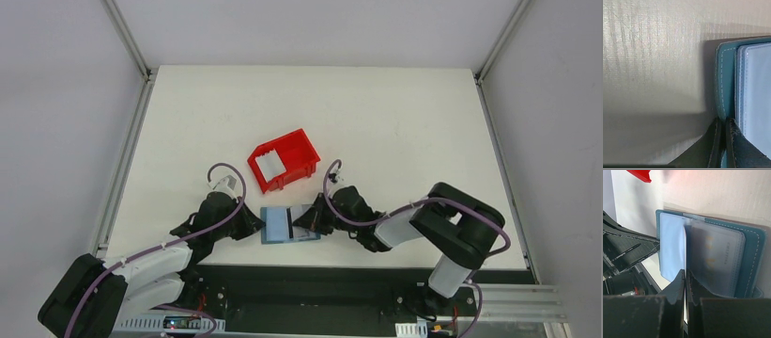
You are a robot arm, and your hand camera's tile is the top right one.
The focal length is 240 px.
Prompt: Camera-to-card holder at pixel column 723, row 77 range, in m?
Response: 0.136 metres

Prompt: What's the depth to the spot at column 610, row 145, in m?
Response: 0.117 metres

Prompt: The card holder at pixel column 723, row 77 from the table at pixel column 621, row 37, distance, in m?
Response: 0.057 metres

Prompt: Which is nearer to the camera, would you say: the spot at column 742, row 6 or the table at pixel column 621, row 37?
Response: the table at pixel column 621, row 37

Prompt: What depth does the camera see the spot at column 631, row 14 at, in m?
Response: 0.110 metres

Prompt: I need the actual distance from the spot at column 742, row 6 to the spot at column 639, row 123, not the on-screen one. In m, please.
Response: 0.088 metres

